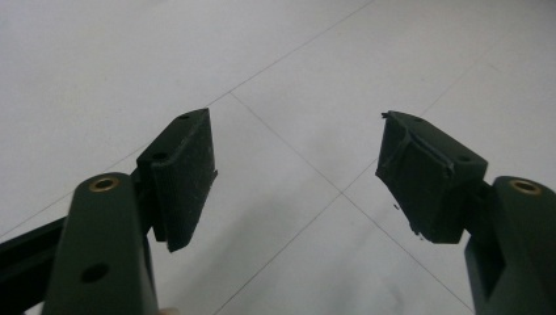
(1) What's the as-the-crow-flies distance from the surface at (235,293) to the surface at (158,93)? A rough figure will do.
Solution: 13 cm
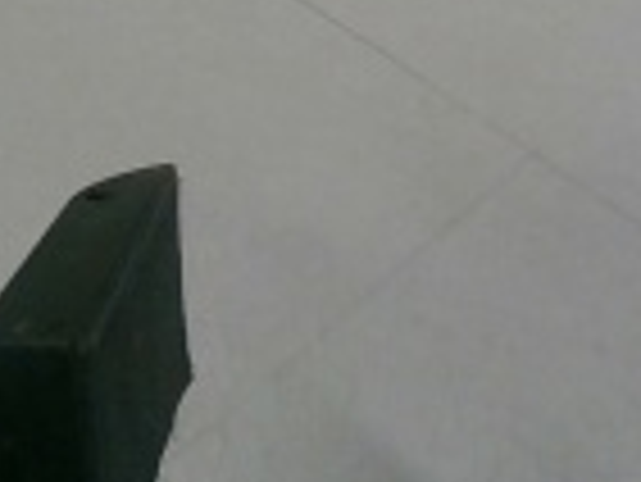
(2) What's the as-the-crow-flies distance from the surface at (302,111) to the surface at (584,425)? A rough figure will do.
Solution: 8 cm
